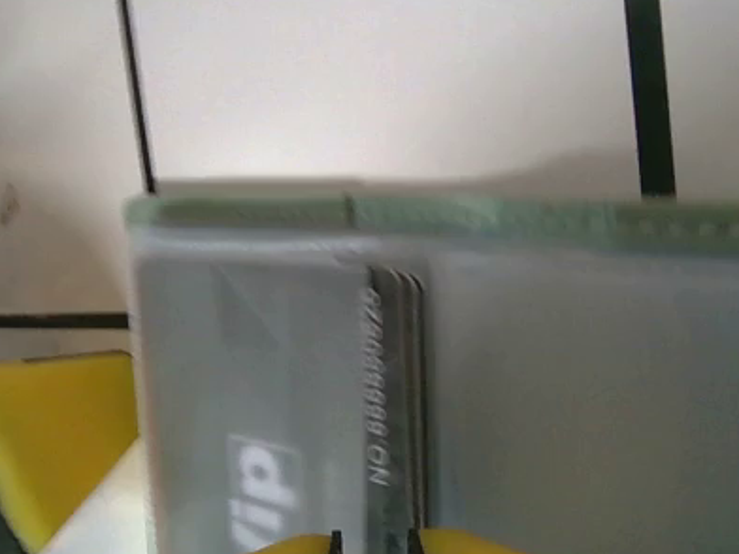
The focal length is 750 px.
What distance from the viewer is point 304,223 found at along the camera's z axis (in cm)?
11.6

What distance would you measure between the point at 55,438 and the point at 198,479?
3.0 cm

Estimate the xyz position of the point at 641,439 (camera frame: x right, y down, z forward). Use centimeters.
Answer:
(3.1, 1.9, 8.5)

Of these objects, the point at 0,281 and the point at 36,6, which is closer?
the point at 36,6

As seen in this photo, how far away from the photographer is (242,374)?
0.12 metres

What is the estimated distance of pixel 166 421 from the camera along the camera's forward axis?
0.13 meters

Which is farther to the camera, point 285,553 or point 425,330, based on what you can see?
point 425,330

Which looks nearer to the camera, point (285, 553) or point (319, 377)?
point (285, 553)

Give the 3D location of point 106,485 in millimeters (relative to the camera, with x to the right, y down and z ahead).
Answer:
(-64, 51, 179)

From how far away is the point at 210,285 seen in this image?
122 mm

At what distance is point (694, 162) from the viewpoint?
0.08 meters

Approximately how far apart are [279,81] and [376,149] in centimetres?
2.3

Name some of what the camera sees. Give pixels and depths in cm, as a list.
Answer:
- sleeves [394,345]: 10.3 cm

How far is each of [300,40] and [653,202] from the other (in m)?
0.06

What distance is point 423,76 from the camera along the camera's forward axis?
103mm

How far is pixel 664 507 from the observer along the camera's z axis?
0.09m

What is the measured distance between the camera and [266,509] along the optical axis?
0.383 ft
